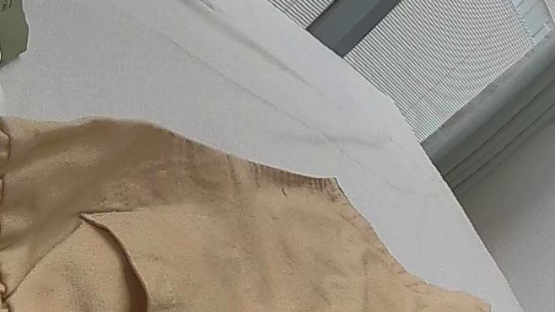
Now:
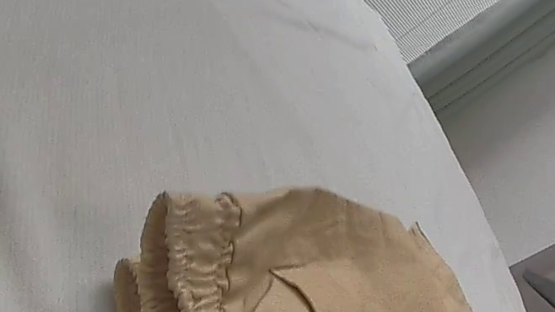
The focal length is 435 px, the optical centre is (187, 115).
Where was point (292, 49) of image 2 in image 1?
[309, 169]
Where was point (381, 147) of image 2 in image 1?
[404, 255]
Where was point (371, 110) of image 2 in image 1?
[391, 214]
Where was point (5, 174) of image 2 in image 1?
out of view
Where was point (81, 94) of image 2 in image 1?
hidden
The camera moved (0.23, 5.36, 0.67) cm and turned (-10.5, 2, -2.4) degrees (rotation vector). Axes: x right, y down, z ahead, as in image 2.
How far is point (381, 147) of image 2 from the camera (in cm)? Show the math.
Match in image 1: (404, 255)
Lens distortion: too large to triangulate
Depth ≈ 54.1 cm
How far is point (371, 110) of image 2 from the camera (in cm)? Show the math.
Match in image 1: (391, 214)
Lens distortion: too large to triangulate
Depth ≈ 61.3 cm
